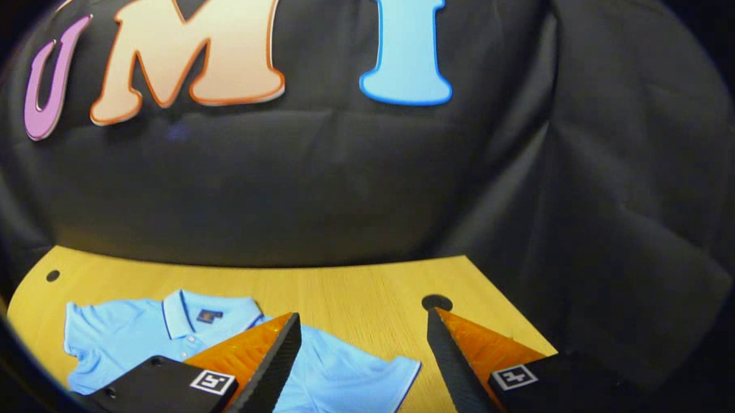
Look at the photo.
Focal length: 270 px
1. Estimate how far from the lens the spot at (365,72) is. (in centimetres) Digits only.
35.2
2. Estimate how far from the lens the spot at (250,295) is. (in centimetres) Digits only.
36.6
3. Estimate how far from the lens the spot at (417,119) is. (in centimetres) Digits only.
40.5
4. Estimate how far from the lens the spot at (358,69) is. (in centimetres) Digits only.
34.7
5. Estimate how far from the lens the spot at (332,150) is. (in centimetres) Digits only.
38.6
6. Estimate how far from the lens the spot at (271,184) is. (in centimetres) Digits only.
38.2
7. Determine the distance from the spot at (271,184) to the spot at (576,111). (in centimetres) Digits only.
71.3
